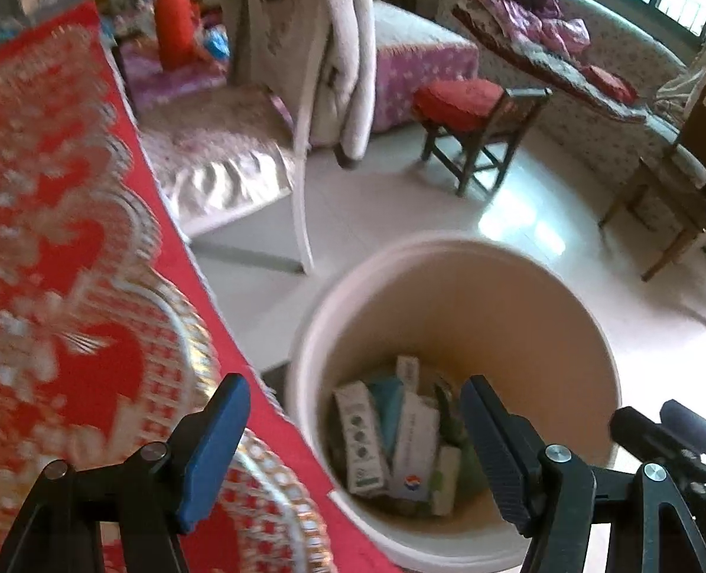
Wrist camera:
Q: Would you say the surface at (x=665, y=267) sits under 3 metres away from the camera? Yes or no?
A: Yes.
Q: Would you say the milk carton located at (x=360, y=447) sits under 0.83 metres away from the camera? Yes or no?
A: Yes.
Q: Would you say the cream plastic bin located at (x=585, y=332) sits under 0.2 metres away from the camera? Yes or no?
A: No.
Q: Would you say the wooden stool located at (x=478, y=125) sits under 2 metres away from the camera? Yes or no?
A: Yes.
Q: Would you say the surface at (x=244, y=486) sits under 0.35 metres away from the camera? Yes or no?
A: Yes.
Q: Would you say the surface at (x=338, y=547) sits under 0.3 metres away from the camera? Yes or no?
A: Yes.
